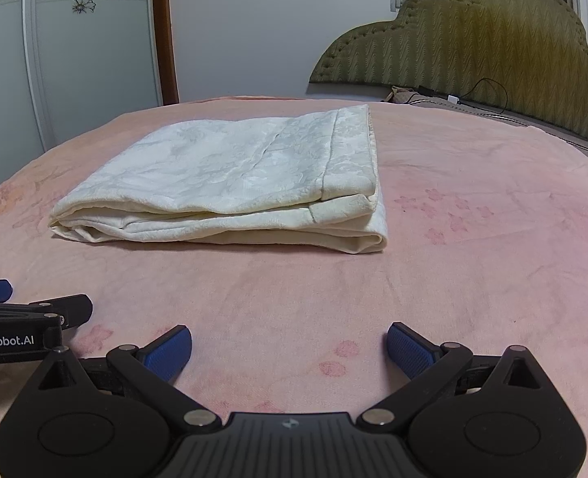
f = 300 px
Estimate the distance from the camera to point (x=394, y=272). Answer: ~19.9cm.
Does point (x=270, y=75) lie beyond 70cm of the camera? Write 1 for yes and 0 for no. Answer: 1
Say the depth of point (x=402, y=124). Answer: ~47.1cm.
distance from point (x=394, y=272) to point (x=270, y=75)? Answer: ~142.0cm.
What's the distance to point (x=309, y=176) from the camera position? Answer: ~22.2cm.
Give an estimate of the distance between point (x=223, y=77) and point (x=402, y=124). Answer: ~122.4cm.
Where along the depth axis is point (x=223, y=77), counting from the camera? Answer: ~137.3cm.
